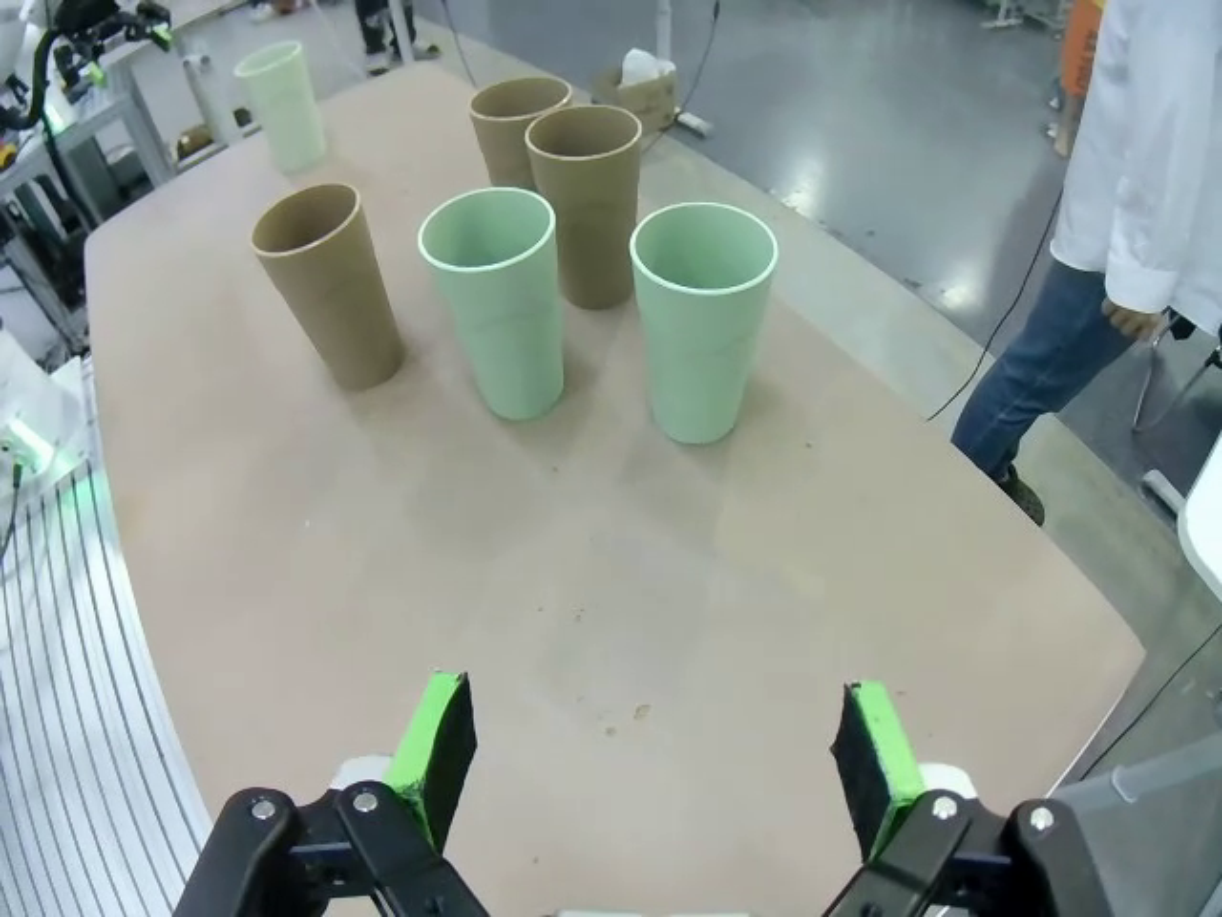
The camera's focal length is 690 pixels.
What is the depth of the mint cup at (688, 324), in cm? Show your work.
Physical span ≈ 7.2 cm
Opposite edges: (645, 330), (762, 314)
Apparent span = √((762 − 645)² + (330 − 314)²) = 118 px
Depth = focal length × physical span / apparent span = 690 × 7.2 / 118 = 42.1 cm
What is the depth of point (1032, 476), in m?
1.472
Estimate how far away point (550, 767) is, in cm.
38.9
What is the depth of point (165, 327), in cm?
62.6
